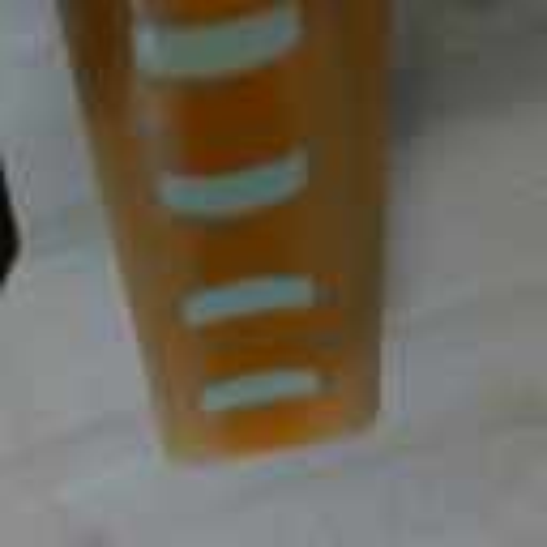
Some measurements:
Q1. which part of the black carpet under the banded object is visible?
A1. There's no black carpet; the surface is pale with a wood-like grain.

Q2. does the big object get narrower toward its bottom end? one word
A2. Yes

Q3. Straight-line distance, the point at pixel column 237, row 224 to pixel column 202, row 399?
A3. Somewhere around 2.8 cm.

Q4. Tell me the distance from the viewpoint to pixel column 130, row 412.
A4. 12.9 cm from the camera.

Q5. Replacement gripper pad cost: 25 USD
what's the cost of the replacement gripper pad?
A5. The replacement gripper pad costs 25 USD.

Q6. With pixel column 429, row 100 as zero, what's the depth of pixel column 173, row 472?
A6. That's about 4.2 cm.

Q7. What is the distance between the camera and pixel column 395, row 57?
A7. 9.4 cm, roughly.

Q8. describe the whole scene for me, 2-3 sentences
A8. A tapered, amber-orange object with pale greenish-white bands across it fills much of the view, running in from the top edge. It is over a light surface with a wood-like grain. The image is soft and blurry, with a bit of something dark at the left edge.

